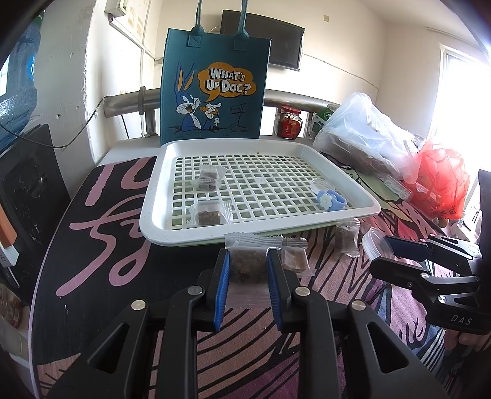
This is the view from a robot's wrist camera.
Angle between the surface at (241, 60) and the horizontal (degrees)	87
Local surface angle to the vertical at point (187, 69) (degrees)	3
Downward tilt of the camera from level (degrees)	35
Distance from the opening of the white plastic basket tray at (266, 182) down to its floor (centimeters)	3
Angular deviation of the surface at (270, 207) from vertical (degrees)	87
